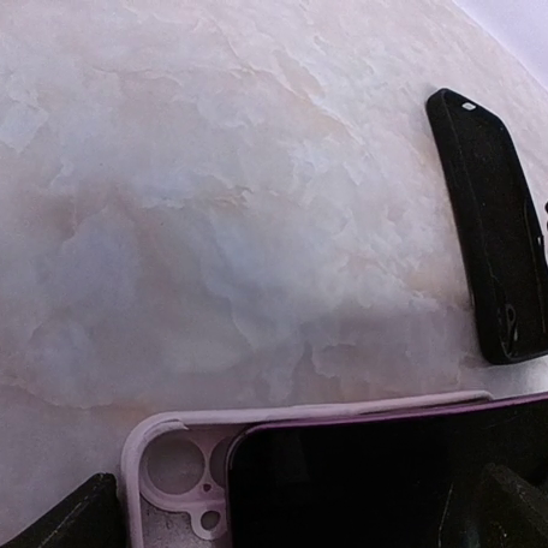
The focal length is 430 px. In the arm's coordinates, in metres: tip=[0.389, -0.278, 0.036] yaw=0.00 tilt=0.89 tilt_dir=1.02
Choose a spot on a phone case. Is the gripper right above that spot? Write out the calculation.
Phone case: at (174, 453)
Where the gripper would land: (281, 493)
Error right in the picture ≈ -0.022 m
Error up in the picture ≈ 0.010 m
Picture right, in the arm's axes = (cos(yaw), sin(yaw)) = (cos(0.00), sin(0.00)) = (1.000, 0.000)
Picture up, in the arm's axes = (-sin(yaw), cos(yaw)) = (0.000, 1.000)
Move = error right · picture right + error up · picture up = -0.022 · (1.000, 0.000) + 0.010 · (0.000, 1.000) = (-0.022, 0.010) m
New position = tip + move = (0.389, -0.278) + (-0.022, 0.010) = (0.367, -0.268) m
Length of the move = √((-0.022)² + 0.010²) = 0.024 m
Lined up (within 0.02 m)? 0.024 ≥ 0.02, so no
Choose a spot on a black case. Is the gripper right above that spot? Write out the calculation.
Black case: at (498, 225)
Where the gripper would land: (281, 493)
Error right in the picture ≈ 0.141 m
Error up in the picture ≈ 0.111 m
Picture right, in the arm's axes = (cos(yaw), sin(yaw)) = (cos(0.00), sin(0.00)) = (1.000, 0.000)
Picture up, in the arm's axes = (-sin(yaw), cos(yaw)) = (0.000, 1.000)
Move = error right · picture right + error up · picture up = 0.141 · (1.000, 0.000) + 0.111 · (0.000, 1.000) = (0.141, 0.111) m
New position = tip + move = (0.389, -0.278) + (0.141, 0.111) = (0.530, -0.167) m
Length of the move = √(0.141² + 0.111²) = 0.179 m
Lined up (within 0.02 m)? 0.179 ≥ 0.02, so no
